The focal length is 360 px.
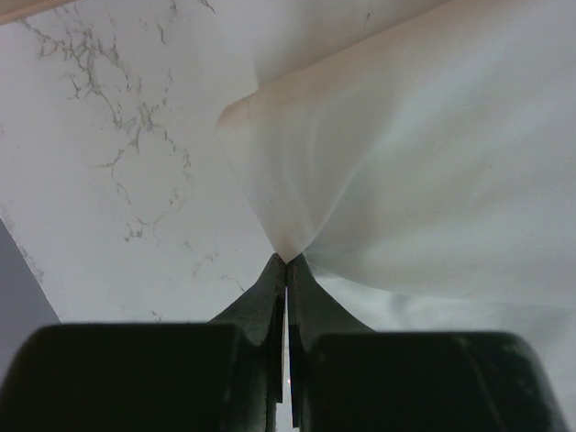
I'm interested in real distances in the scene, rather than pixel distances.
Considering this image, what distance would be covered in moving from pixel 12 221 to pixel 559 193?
0.891 ft

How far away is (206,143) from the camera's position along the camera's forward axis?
14.6 cm

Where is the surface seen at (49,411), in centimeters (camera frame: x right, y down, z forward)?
(-1.9, 1.6, 2.9)

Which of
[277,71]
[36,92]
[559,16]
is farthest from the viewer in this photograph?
[36,92]

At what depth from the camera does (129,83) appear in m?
0.144

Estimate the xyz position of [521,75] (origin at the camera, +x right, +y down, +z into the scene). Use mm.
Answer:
(71, -42, 107)

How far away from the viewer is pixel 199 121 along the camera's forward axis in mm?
142

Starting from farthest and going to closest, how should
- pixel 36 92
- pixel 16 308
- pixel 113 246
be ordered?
pixel 16 308, pixel 113 246, pixel 36 92

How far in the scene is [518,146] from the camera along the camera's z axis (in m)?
0.116

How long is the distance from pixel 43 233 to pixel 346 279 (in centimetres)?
17.6

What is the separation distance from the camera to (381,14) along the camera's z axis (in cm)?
10.6

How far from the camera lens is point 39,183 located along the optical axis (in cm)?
18.9

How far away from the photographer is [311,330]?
7.1 cm

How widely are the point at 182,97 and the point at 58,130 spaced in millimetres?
72

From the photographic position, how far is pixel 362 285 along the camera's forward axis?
0.525ft

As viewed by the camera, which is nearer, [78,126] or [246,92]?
[246,92]

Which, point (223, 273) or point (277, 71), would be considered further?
point (223, 273)

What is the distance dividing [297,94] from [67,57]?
9.7cm

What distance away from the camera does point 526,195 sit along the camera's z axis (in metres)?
0.122

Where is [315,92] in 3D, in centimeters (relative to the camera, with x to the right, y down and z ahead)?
(1.0, -4.5, 13.0)

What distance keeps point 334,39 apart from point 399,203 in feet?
0.206

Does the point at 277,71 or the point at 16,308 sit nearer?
the point at 277,71
